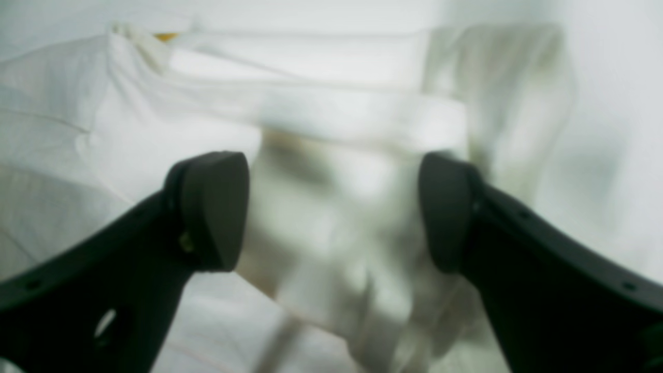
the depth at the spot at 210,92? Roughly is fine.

The distance from the camera to the spot at 210,92 is 5 in.

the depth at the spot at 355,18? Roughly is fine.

The distance from the camera to the spot at 355,18 is 5 in.

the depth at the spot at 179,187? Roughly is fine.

The distance from the camera to the spot at 179,187 is 3 in.

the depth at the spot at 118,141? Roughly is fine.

The distance from the camera to the spot at 118,141 is 5 in.

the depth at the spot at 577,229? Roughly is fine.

The distance from the camera to the spot at 577,229 is 4 in.

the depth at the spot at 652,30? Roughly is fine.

The distance from the camera to the spot at 652,30 is 4 in.

